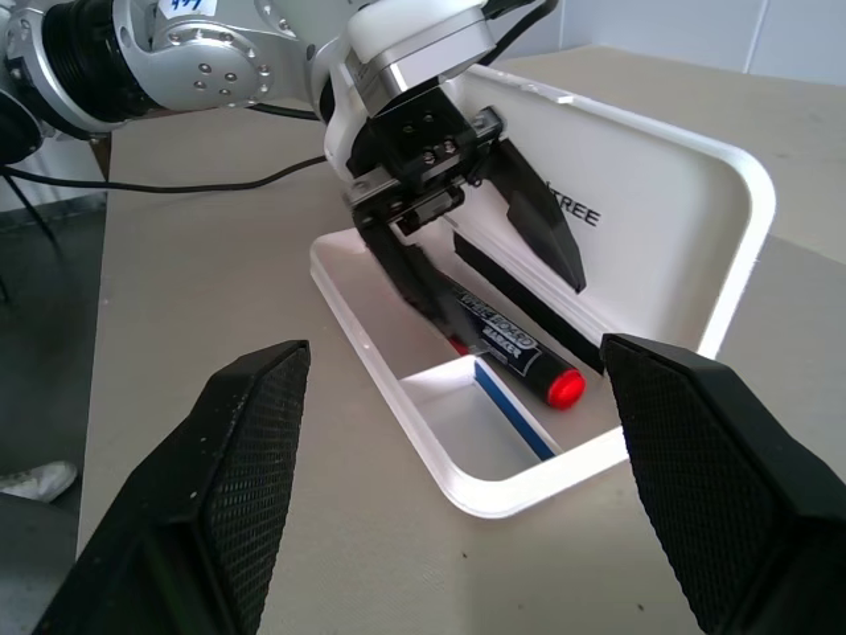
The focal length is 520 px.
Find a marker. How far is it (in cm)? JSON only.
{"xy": [553, 380], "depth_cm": 23.7}
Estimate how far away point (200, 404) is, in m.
0.072
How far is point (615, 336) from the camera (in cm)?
10.2
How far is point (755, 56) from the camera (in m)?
0.614
